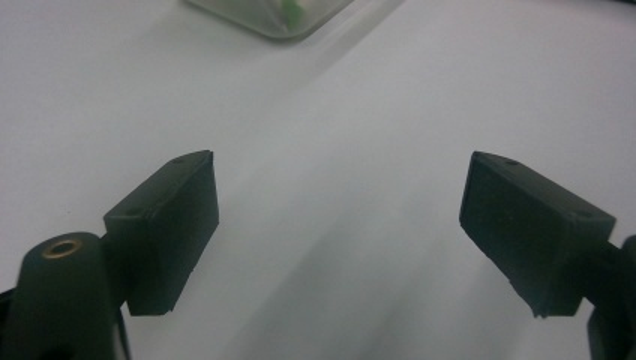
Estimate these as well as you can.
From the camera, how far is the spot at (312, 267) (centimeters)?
13

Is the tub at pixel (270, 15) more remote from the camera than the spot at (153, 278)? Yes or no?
yes

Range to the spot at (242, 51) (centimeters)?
21

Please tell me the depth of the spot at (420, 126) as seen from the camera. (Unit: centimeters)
17

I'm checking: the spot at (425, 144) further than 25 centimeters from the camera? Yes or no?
no

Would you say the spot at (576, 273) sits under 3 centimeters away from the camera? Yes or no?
no

